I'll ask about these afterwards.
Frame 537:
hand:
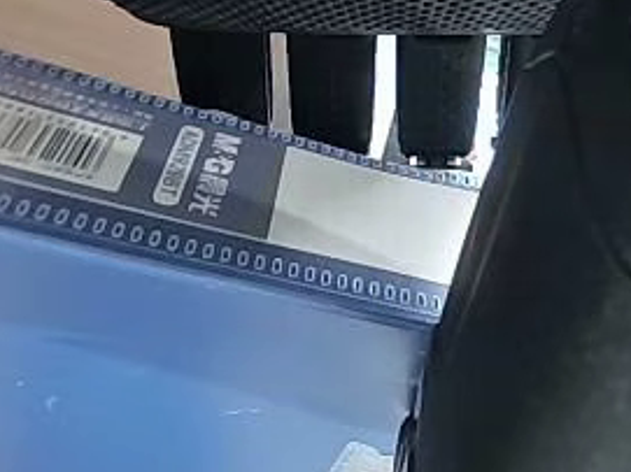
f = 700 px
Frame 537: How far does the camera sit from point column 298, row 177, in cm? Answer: about 11 centimetres
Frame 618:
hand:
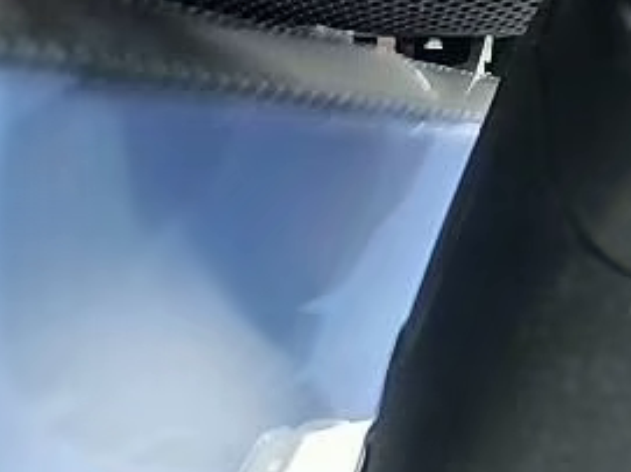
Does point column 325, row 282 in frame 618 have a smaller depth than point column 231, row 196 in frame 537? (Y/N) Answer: N
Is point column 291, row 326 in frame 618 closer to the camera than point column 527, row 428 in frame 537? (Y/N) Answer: N
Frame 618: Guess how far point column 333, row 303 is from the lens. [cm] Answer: about 13 centimetres
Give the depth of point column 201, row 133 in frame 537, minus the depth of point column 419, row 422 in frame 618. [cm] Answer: 4 centimetres
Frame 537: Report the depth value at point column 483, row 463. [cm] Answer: about 7 centimetres
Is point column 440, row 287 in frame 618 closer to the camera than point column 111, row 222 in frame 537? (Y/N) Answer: Y
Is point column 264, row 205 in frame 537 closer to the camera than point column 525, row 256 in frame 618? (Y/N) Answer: N
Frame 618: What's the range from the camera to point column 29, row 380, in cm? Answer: about 12 centimetres
